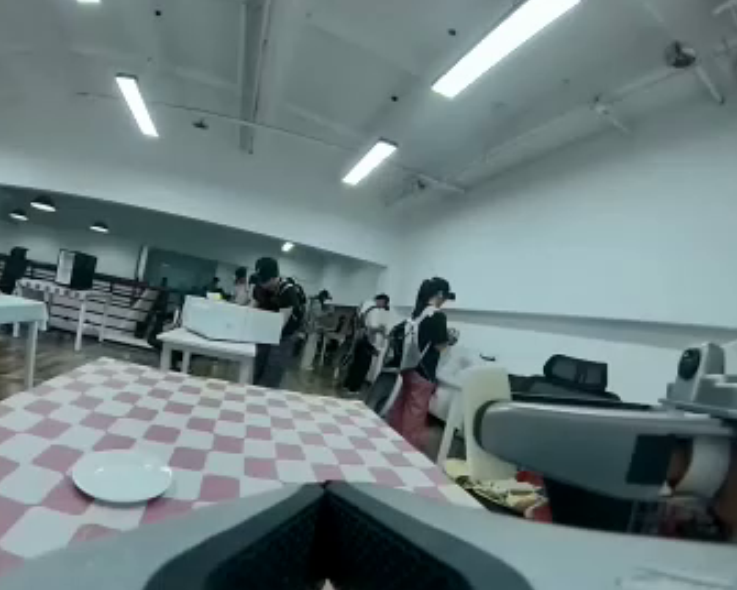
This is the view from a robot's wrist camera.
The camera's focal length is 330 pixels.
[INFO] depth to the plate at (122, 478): 1.2 feet
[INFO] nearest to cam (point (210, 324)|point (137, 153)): point (210, 324)
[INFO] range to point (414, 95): 10.2 feet
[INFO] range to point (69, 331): 12.5 feet
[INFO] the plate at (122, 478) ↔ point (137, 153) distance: 17.5 feet
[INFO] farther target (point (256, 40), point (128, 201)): point (128, 201)
